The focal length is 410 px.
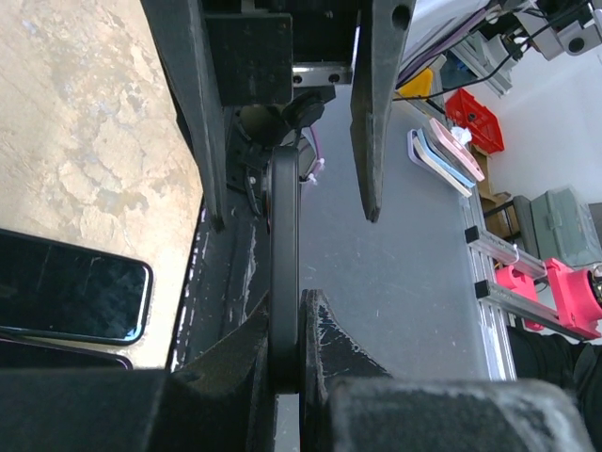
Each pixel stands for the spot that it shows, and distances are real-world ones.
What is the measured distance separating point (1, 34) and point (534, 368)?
3.535ft

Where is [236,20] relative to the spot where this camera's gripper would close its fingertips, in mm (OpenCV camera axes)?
(-27, -114, 26)

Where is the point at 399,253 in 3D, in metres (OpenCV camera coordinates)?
(0.152, 0.043, 0.618)

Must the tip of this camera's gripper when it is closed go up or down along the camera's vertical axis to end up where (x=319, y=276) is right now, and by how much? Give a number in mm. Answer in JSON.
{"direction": "down", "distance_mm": 36}

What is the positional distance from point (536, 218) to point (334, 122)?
1875 mm

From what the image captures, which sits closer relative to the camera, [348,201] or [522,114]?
[348,201]

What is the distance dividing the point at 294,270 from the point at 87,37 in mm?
467

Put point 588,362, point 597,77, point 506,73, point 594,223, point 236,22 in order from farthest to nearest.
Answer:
1. point 597,77
2. point 594,223
3. point 506,73
4. point 588,362
5. point 236,22

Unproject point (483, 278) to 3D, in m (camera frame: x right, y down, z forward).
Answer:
(0.345, 0.098, 0.742)

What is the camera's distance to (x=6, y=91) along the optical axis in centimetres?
37.3

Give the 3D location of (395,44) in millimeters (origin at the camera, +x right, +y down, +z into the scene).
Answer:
(37, -71, 157)

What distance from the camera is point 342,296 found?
0.509 m

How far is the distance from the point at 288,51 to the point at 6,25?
14.31 inches

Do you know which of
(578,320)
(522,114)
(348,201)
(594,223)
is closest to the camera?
(348,201)

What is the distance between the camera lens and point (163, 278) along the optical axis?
0.389m

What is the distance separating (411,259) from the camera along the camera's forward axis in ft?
2.069

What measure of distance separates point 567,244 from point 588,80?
138.1cm

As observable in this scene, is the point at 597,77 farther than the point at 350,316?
Yes

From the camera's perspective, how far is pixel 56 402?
1.31 inches

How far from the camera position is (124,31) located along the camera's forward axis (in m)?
0.482

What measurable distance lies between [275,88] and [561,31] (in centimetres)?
68.7

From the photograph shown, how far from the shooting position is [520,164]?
2.702 metres

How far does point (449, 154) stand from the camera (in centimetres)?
74.3

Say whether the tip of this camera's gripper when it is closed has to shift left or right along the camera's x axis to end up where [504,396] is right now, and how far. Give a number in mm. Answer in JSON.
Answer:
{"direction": "right", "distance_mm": 17}

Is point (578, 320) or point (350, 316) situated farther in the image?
point (578, 320)

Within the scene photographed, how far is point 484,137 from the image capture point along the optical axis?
9.084 feet

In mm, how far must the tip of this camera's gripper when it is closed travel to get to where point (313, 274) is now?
348
